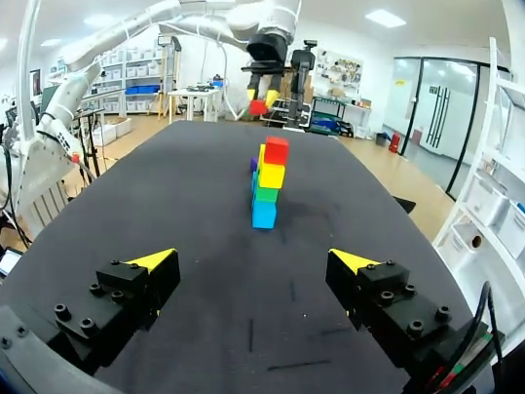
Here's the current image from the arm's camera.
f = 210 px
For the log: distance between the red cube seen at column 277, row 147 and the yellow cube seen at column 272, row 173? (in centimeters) Roughly 3cm
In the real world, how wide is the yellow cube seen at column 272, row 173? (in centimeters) Roughly 3cm
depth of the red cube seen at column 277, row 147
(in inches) Roughly 11in
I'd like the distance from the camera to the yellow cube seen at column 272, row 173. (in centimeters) Roughly 28cm
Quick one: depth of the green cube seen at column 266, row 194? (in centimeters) Roughly 29cm
